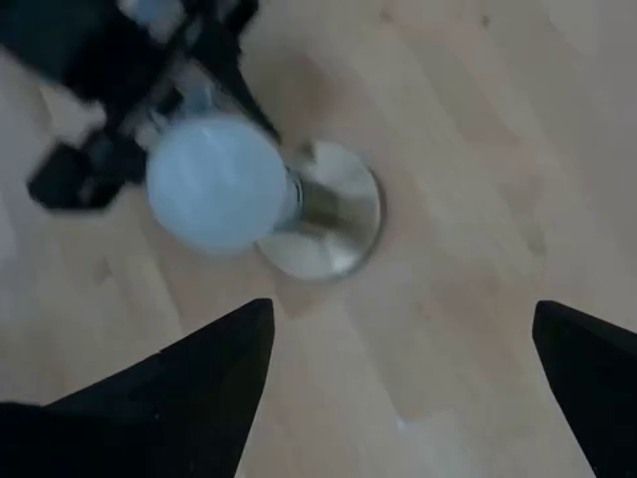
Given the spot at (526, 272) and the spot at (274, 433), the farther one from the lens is the spot at (274, 433).
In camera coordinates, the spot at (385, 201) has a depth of 30.4 cm.
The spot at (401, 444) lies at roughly 28.6 cm from the camera.
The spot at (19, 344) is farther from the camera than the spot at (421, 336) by 13.3 cm.
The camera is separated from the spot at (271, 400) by 32.4 cm.
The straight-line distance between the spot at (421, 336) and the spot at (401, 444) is 7.4 cm.
